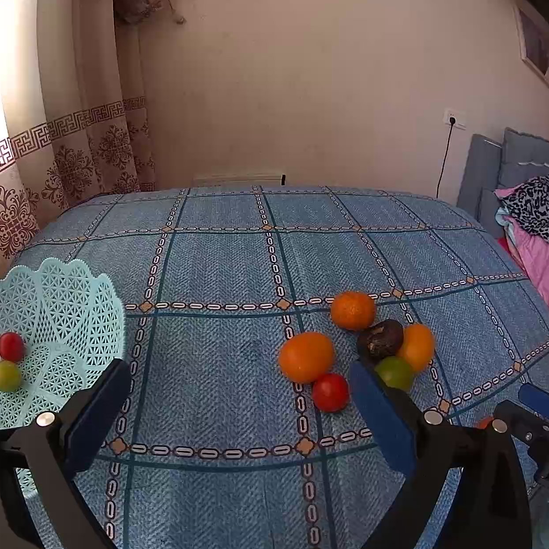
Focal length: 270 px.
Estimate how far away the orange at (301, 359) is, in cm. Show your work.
Real span: about 4.1 cm
Endpoints: (281, 369), (332, 344)
Span in the image = sqrt((332 - 281)^2 + (369 - 344)^2) = 57 px
Depth = focal length * real span / span in the image = 270 * 4.1 / 57 = 19.4 cm
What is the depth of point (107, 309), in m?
0.20
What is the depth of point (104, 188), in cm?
74.3
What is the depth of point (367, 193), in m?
0.45
